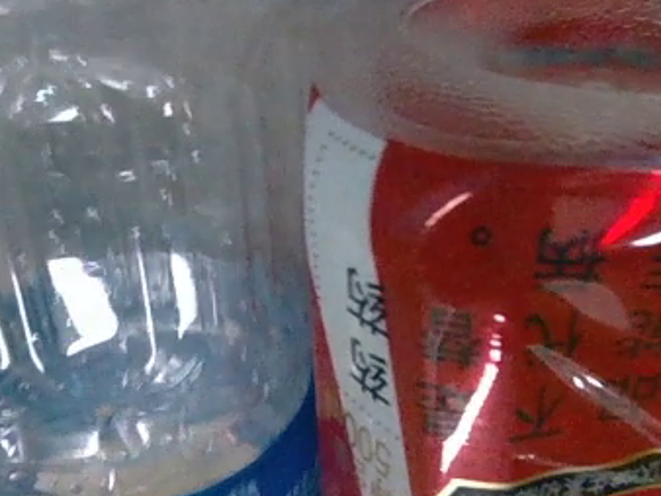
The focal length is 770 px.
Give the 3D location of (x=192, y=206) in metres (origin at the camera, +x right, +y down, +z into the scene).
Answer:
(-0.024, -0.007, 0.134)

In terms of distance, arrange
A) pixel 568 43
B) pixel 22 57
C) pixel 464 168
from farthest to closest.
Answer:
pixel 22 57, pixel 568 43, pixel 464 168

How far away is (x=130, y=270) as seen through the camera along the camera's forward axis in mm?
130

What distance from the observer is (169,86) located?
0.409 feet

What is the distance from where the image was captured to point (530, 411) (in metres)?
0.078

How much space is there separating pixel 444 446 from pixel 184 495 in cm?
3.9

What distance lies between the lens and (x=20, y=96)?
0.127 metres

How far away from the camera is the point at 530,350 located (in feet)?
0.243

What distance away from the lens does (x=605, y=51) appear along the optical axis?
9.5 cm

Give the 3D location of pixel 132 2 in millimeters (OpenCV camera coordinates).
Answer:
(-32, -39, 119)

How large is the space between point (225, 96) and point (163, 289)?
0.113ft

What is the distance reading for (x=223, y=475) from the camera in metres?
0.105

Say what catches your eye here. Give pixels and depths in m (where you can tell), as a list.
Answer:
- blue-labelled clear bottle (83,317)
- red-labelled bottle (589,375): 0.077 m

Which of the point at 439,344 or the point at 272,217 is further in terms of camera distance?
the point at 272,217

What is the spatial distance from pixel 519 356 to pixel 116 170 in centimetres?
8.2

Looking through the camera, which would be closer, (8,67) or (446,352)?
(446,352)

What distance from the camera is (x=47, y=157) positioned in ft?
0.428
